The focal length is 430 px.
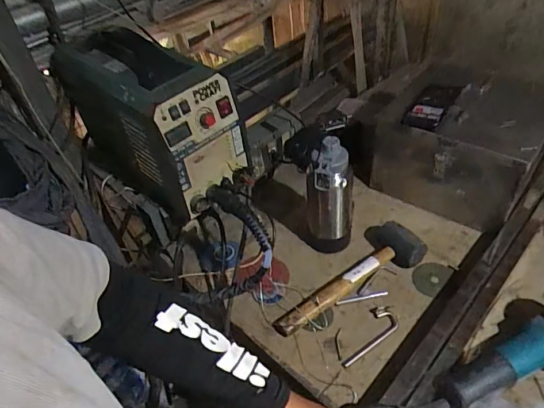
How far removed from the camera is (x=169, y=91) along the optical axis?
62.0 centimetres

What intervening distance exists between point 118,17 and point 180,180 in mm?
286

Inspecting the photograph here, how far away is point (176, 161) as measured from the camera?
26.58 inches

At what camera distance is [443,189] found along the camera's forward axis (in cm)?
95.0

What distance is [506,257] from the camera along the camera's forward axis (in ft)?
2.69

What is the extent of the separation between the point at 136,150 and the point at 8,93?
0.26 meters

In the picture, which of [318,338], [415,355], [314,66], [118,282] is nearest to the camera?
[118,282]

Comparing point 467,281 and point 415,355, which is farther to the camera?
point 467,281

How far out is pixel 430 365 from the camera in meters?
0.70

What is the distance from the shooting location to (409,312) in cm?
80.1

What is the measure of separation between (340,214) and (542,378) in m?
0.43

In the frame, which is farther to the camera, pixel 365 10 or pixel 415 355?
pixel 365 10

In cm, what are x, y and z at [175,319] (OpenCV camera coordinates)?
(-10.5, 12.5, 46.2)

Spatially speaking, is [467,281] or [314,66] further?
[314,66]

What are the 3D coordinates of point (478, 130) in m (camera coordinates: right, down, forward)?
(0.429, -0.154, 0.886)

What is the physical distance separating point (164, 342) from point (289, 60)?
1.68m

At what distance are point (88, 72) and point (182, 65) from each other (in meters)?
0.18

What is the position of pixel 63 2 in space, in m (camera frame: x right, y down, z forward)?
(-0.362, -0.350, 0.742)

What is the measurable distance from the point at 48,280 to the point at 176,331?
161 millimetres

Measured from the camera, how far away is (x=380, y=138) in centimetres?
102.9

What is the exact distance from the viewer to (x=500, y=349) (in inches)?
26.60

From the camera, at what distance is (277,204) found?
1.06 meters

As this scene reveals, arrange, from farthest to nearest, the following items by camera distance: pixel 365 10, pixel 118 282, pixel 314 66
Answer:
pixel 365 10
pixel 314 66
pixel 118 282
